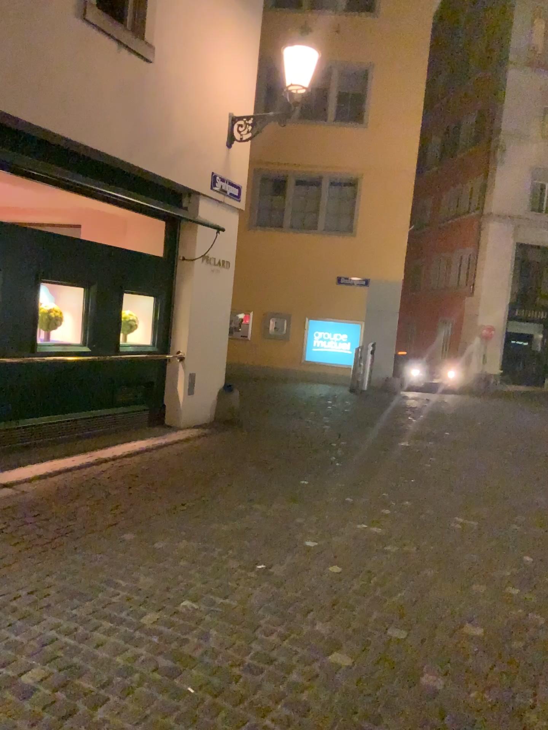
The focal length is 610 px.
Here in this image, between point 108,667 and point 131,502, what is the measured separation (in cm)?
232

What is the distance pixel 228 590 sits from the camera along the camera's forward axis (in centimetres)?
335

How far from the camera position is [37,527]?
413 cm

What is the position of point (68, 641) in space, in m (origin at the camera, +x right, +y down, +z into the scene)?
(-0.93, 1.29, 2.75)

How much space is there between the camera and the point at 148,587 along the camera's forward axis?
3330 mm

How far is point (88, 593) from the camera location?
10.6ft

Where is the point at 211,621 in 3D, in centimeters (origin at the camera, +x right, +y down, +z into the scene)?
(-30, 131, 299)

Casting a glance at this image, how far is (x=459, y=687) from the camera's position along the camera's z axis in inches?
104

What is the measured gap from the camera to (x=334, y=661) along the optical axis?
8.98 ft

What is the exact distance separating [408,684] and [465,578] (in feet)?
4.27

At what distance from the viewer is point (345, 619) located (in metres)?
3.13

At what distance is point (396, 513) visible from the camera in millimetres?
4848

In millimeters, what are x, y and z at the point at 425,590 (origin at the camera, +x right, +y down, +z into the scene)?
(895, 1371, 3564)

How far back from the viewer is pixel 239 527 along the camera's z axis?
4387 mm
